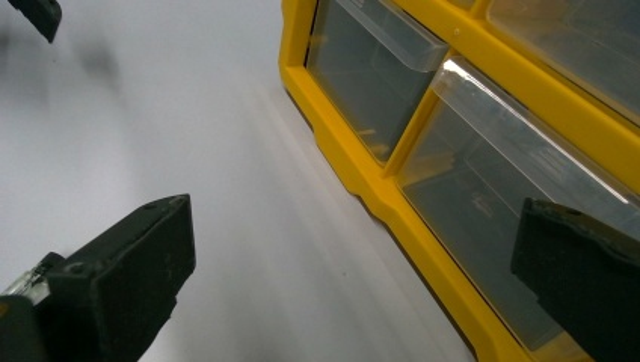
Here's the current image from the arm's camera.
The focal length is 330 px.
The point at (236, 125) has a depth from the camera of 0.235 m.
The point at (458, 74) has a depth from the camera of 0.135 m.
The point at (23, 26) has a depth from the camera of 0.255 m.
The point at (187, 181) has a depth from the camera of 0.195 m.
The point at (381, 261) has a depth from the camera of 0.188 m.
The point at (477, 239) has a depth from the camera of 0.154 m.
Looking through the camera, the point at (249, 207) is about 0.193 m away.
